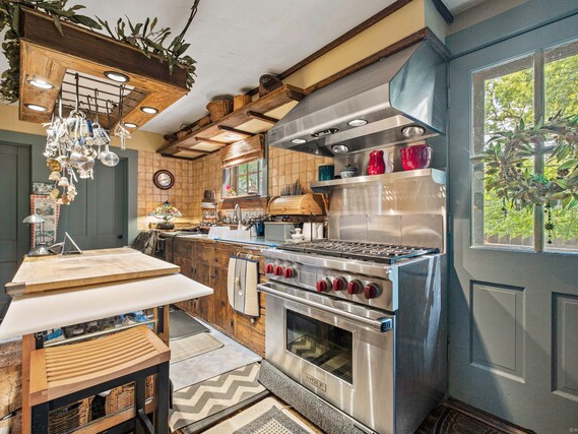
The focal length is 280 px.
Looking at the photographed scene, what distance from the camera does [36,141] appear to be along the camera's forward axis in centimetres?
371

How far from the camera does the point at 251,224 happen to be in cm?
333

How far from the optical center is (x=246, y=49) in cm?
234

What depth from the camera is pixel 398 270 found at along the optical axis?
1.41 metres

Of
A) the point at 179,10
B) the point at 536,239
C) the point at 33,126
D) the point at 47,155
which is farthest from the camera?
the point at 33,126

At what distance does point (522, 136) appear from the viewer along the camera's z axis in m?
1.58

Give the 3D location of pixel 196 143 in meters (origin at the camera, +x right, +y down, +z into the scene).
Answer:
(-1.33, -1.05, 4.14)

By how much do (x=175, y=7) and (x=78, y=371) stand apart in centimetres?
214

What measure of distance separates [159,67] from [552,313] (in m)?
2.59

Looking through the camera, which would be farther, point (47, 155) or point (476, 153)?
point (47, 155)

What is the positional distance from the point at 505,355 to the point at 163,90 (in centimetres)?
262

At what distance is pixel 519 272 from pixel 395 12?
1773 mm

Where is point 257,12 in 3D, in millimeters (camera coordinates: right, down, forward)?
(-210, -1376, 1925)

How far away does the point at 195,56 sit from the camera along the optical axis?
2450 millimetres

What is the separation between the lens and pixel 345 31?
2.08m

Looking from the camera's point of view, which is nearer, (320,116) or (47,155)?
(320,116)

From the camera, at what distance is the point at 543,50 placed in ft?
5.08

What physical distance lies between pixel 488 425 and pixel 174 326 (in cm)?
293

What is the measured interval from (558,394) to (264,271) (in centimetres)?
187

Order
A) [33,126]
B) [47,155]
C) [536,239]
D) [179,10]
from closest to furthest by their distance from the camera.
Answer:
[536,239] → [179,10] → [47,155] → [33,126]

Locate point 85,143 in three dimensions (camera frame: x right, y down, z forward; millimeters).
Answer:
(-1627, -587, 2333)

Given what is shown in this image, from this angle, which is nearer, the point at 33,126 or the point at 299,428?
the point at 299,428

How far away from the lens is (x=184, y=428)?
1662mm
